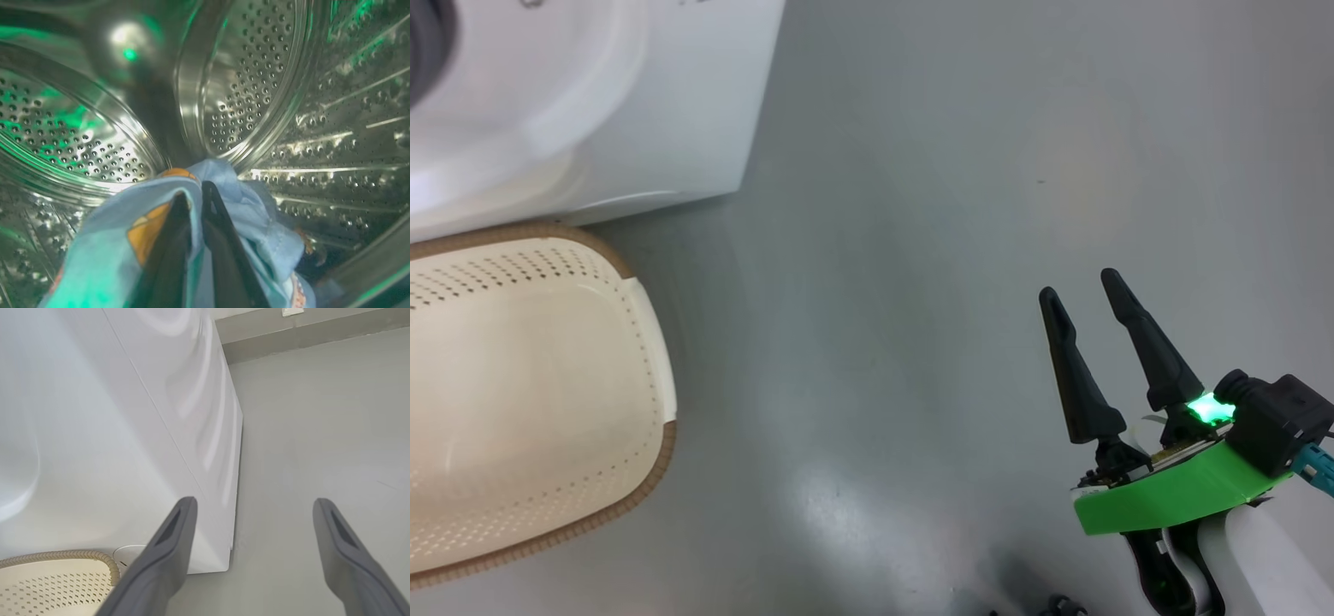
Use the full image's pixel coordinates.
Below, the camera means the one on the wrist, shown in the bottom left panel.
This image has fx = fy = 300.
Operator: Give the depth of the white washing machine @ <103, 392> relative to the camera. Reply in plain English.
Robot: The camera depth at the white washing machine @ <103, 392> is 0.259 m.
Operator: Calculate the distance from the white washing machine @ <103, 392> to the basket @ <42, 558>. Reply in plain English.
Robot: The distance of the white washing machine @ <103, 392> from the basket @ <42, 558> is about 0.342 m.
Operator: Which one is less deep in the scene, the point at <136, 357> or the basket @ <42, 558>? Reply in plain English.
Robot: In this photo, of the point at <136, 357> and the basket @ <42, 558>, the one closer to the camera is the point at <136, 357>.
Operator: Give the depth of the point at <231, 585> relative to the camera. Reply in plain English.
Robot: The camera is separated from the point at <231, 585> by 0.483 m.
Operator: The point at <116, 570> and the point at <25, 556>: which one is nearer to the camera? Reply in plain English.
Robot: Of the point at <116, 570> and the point at <25, 556>, the shallower in depth is the point at <116, 570>.
